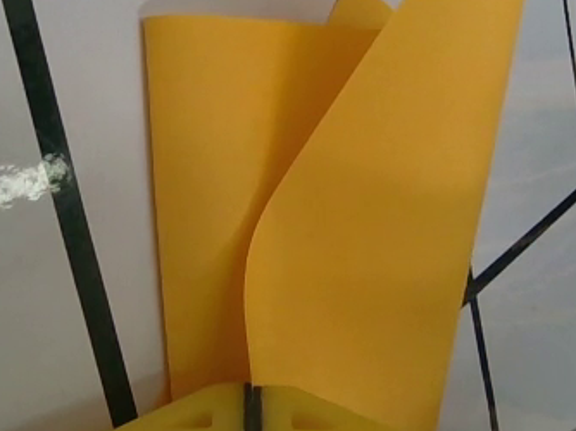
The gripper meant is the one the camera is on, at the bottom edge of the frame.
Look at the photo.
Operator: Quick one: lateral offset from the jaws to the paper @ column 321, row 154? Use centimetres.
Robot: 1.0 cm right.
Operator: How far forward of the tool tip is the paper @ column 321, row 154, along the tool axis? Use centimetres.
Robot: About 2.4 cm.
